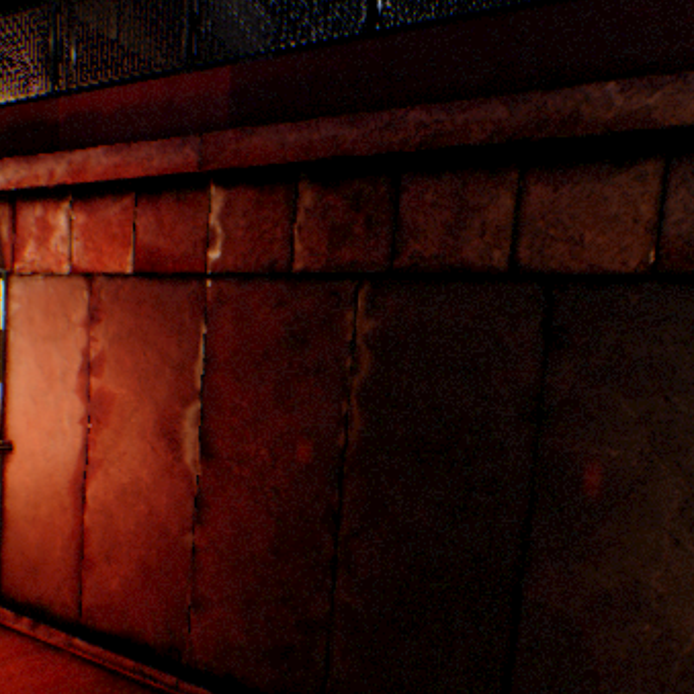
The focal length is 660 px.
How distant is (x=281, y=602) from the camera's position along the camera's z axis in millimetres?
6924

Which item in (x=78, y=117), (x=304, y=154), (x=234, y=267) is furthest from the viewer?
(x=78, y=117)

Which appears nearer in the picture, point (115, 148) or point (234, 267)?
point (234, 267)

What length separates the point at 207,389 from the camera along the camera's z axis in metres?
7.78

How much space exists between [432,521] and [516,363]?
1678 millimetres

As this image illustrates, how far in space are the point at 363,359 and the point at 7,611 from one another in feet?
22.4

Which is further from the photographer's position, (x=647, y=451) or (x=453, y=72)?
(x=453, y=72)

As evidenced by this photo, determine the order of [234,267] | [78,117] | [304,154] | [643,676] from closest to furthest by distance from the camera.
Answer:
[643,676] < [304,154] < [234,267] < [78,117]

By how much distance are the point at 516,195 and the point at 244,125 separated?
3.51 meters

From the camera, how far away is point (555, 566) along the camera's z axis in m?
5.29

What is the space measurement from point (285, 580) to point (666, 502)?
13.3 feet

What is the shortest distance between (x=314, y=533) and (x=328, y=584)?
56 centimetres

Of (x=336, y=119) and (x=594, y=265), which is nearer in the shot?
(x=594, y=265)

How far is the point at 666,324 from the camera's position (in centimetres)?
501

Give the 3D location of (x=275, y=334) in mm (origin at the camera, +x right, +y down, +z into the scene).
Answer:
(-729, -73, 7275)

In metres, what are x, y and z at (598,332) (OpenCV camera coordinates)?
(2.09, -0.10, 5.30)

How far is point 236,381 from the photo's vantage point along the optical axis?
7.54 m

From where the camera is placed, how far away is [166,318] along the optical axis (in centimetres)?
823

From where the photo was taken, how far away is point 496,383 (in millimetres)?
5787

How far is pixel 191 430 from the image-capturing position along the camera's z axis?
7887mm

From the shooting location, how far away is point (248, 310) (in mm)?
7497

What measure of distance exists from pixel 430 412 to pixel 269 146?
3218mm

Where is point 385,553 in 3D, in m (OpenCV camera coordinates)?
(0.39, 2.06, 6.23)
